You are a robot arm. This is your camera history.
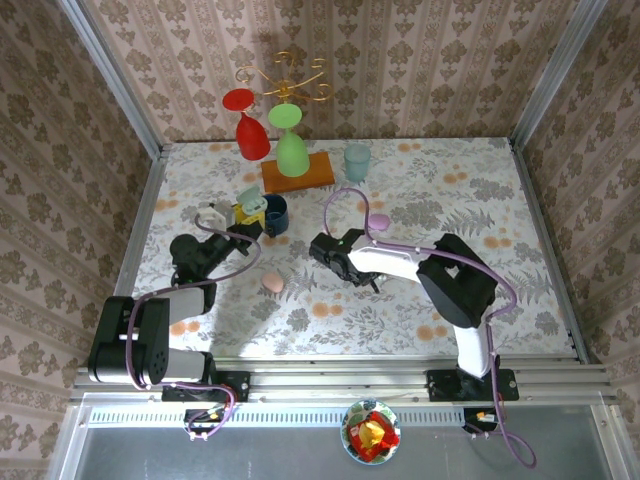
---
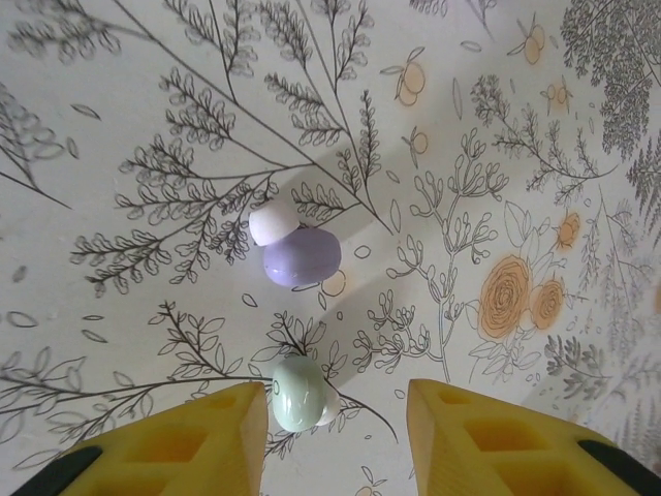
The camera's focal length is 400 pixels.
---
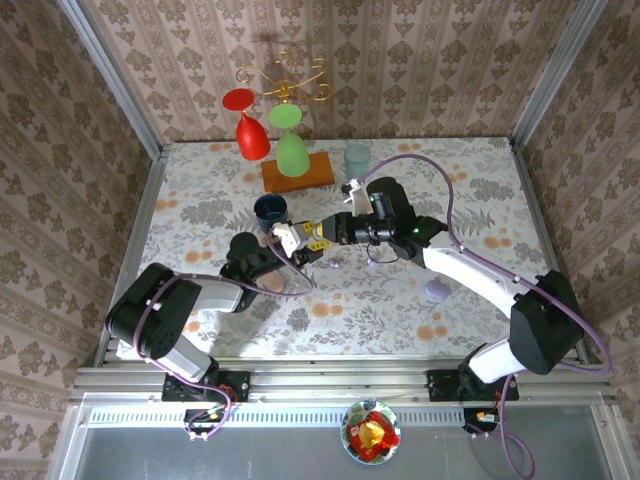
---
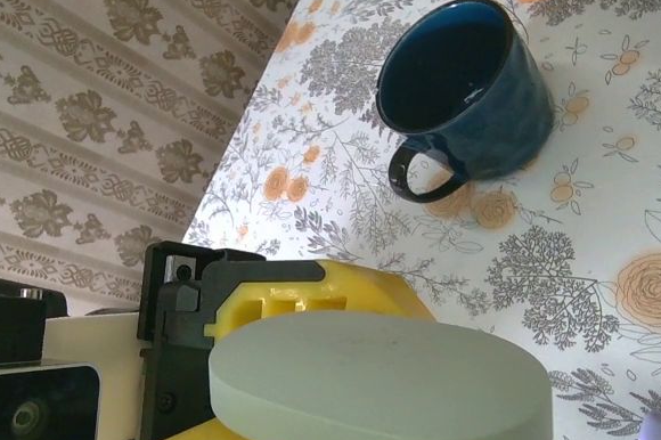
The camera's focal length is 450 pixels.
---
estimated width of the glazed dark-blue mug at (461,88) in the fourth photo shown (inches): 3.6
